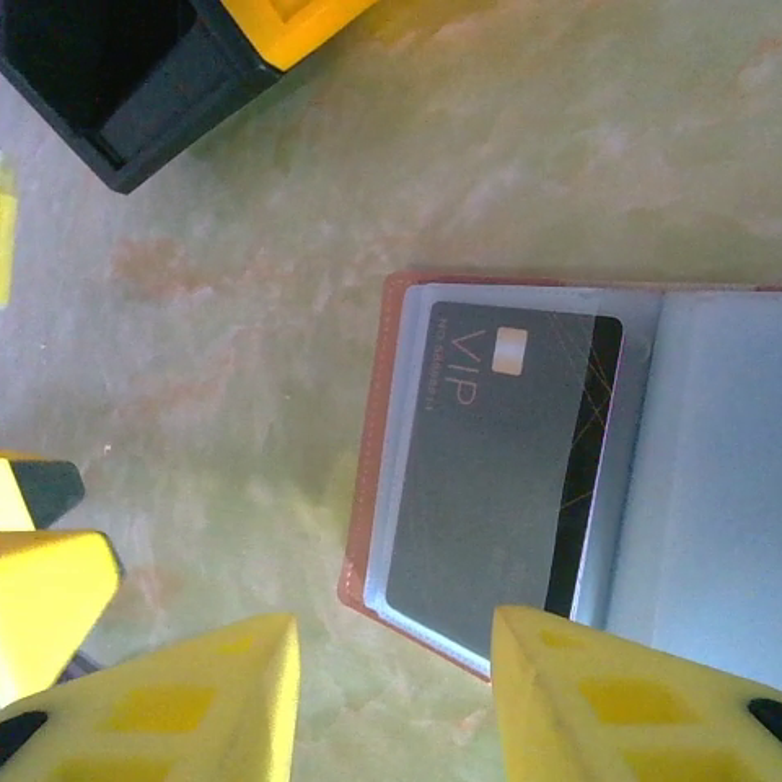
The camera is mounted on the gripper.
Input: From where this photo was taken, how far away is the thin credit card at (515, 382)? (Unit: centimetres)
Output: I'd estimate 15.2 centimetres.
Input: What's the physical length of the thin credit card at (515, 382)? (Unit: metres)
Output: around 0.085 metres
